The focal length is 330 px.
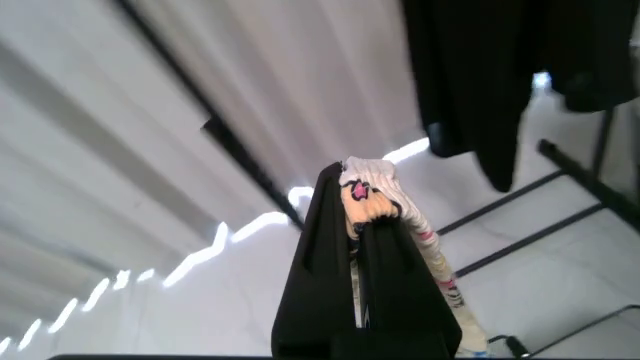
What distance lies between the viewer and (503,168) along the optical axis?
1.890 feet

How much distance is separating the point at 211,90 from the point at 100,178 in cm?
43.5

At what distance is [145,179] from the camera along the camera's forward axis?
1019 mm

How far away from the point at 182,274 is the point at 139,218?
0.317m

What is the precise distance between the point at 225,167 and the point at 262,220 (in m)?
0.281

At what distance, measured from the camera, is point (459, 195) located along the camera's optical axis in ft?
3.372

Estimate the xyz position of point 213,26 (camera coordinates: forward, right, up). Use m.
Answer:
(0.810, -0.263, 0.396)

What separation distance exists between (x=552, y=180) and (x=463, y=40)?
69.2cm

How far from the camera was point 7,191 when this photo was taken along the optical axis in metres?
0.940

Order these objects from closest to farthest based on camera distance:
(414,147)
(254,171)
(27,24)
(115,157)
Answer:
(254,171)
(27,24)
(115,157)
(414,147)

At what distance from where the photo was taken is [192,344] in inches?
42.71

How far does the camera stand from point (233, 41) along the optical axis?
84.2cm

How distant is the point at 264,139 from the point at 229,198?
24.8 centimetres

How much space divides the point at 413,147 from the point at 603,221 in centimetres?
55.9

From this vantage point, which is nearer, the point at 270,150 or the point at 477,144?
the point at 477,144

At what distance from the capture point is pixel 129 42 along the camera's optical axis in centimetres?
76.4

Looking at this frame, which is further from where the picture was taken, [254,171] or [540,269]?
[540,269]

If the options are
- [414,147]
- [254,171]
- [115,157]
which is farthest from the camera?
[414,147]

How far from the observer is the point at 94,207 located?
1.022 m

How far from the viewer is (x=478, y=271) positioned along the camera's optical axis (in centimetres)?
87.1

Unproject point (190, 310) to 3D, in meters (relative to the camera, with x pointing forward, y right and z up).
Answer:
(1.173, -0.464, -0.469)

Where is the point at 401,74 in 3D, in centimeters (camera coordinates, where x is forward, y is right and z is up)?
(96.3, 25.2, 32.4)

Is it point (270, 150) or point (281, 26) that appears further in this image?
point (270, 150)
